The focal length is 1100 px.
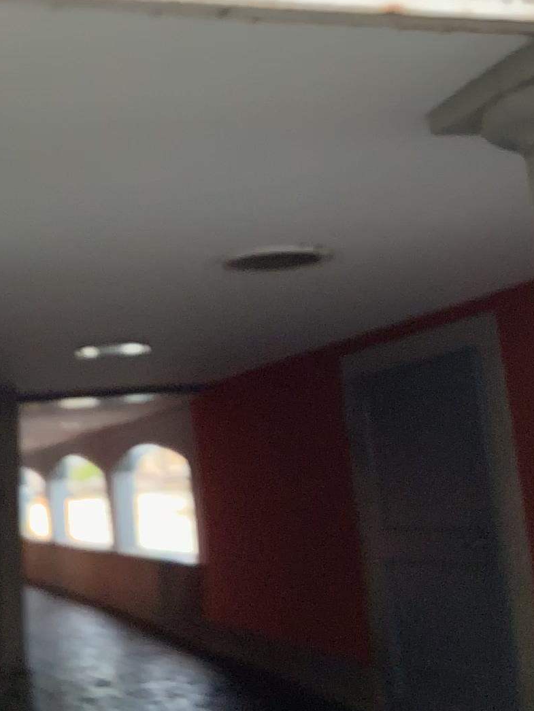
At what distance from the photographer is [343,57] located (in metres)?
1.86

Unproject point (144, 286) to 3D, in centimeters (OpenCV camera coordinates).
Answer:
(-45, -25, 401)

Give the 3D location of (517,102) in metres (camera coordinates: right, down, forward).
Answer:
(0.44, -0.45, 1.94)

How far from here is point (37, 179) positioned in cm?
246

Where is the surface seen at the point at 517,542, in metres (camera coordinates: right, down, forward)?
(1.08, 0.80, 4.87)

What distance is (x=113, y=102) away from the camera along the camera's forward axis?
2.00 meters

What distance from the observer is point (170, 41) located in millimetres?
1739

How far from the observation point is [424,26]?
5.77 ft

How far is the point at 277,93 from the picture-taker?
2012 mm

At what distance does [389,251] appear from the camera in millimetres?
3671

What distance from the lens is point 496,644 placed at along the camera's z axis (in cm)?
511

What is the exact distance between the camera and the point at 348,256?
3716 millimetres
